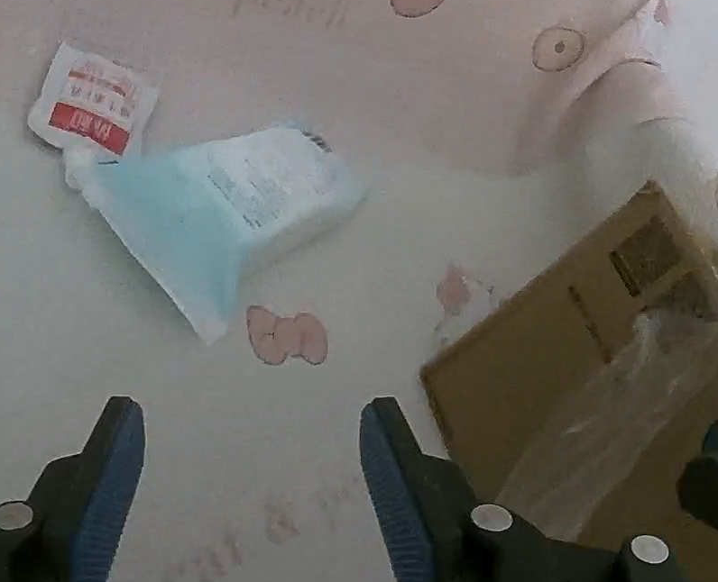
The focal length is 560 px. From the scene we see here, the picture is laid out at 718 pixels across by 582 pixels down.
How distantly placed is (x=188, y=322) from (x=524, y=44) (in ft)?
1.531

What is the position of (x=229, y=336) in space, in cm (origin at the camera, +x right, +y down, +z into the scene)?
(-6.5, 2.3, 27.3)

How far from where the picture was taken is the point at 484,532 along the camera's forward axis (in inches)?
3.10

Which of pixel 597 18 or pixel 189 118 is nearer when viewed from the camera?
pixel 189 118

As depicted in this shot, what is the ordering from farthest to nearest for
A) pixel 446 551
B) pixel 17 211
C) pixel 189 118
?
pixel 189 118 > pixel 17 211 > pixel 446 551

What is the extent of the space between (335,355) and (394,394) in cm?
4.5

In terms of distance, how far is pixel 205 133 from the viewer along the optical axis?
0.334 meters

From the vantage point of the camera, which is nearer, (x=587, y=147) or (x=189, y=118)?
(x=189, y=118)

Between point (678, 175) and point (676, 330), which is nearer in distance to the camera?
point (676, 330)

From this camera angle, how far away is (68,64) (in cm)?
27.2

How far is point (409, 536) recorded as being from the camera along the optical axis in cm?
8.6

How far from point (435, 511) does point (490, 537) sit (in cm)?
1.1

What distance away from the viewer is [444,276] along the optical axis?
1.447ft

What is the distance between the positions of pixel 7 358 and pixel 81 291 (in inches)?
1.99

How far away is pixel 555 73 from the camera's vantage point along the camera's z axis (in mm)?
567

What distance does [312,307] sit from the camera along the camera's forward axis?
12.80 inches

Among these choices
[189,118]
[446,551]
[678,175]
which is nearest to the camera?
[446,551]

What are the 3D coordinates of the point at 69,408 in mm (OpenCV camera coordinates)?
(-114, 49, 198)

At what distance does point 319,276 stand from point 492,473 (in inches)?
6.36

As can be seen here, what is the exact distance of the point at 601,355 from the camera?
27.2 cm

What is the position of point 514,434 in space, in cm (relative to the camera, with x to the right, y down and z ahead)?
(9.2, 8.3, 30.7)

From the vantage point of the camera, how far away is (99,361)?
21.8 cm

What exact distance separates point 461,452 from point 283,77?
28.9 centimetres
